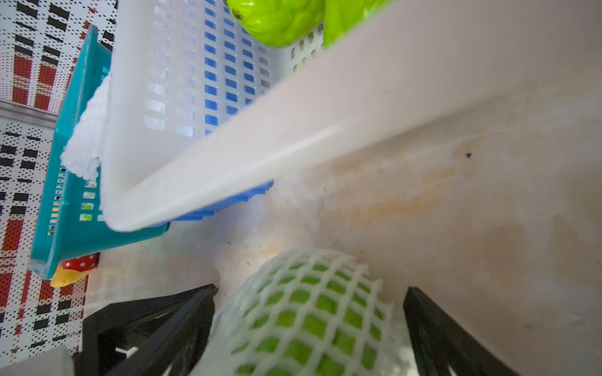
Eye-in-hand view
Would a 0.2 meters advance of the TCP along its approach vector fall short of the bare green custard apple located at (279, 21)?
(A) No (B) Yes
(A)
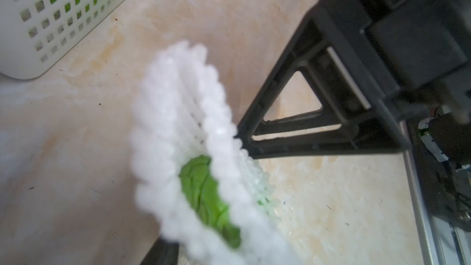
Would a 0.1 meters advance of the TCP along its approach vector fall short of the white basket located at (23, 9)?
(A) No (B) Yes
(A)
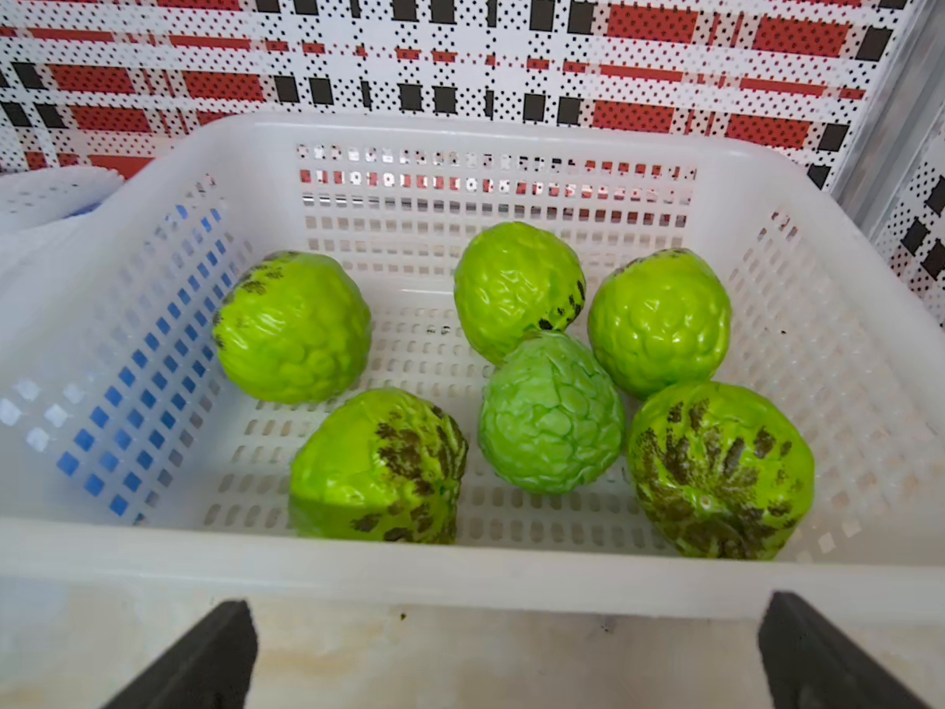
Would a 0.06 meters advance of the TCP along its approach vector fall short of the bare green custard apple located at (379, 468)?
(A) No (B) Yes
(B)
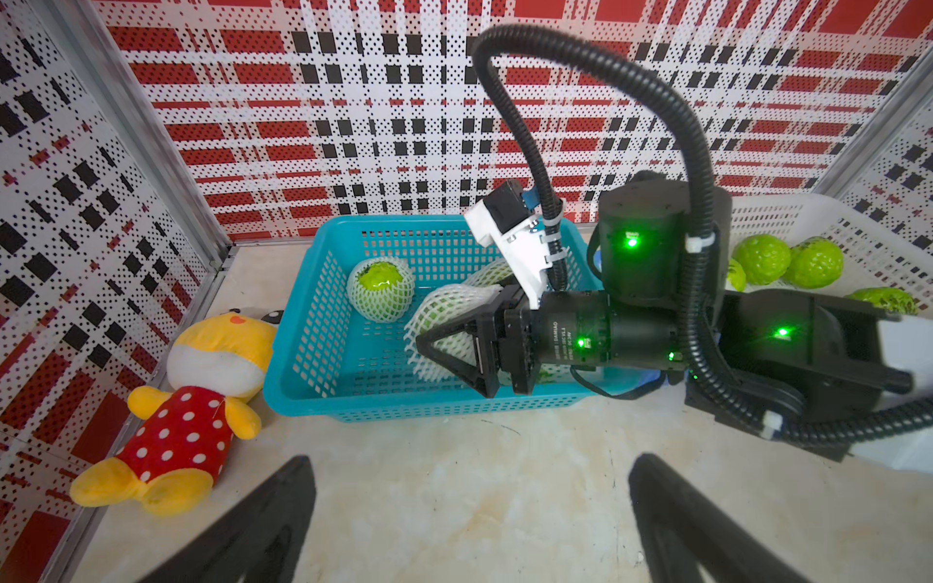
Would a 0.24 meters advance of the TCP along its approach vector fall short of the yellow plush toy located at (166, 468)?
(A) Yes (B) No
(B)
